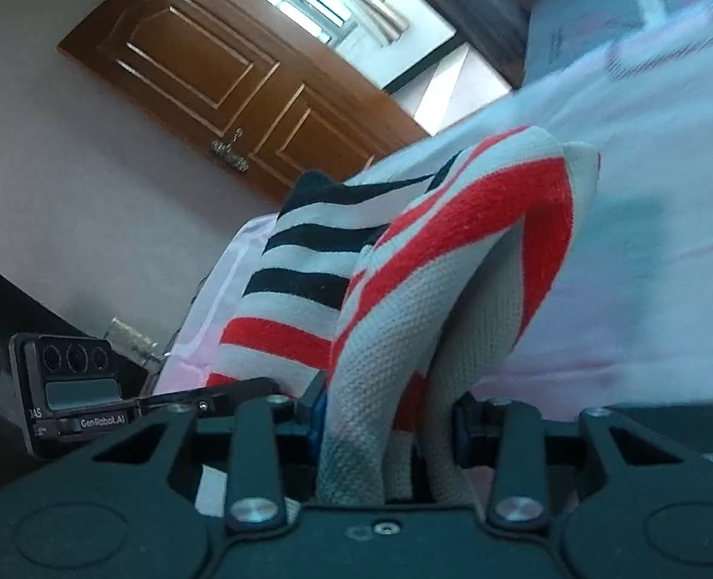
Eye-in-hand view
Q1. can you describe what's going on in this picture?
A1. a black gripper is holding a striped knit cloth in white, red and black over a pale sheet. another black device with a label on it is at the left, also by the cloth. behind them there's a plain wall, a brown paneled door and a bit of a window.

Q2. closer one? pixel x=678, y=165 / the wooden door near x=232, y=90
Reply in plain English.
A2. Looking at pixel x=678, y=165 and the wooden door near x=232, y=90, the camera sits closer to pixel x=678, y=165.

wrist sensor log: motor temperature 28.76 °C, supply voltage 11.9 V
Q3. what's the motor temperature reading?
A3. 28.76 °C

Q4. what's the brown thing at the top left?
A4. a wooden door

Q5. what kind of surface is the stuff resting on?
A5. a pale sheet, looks like a bed

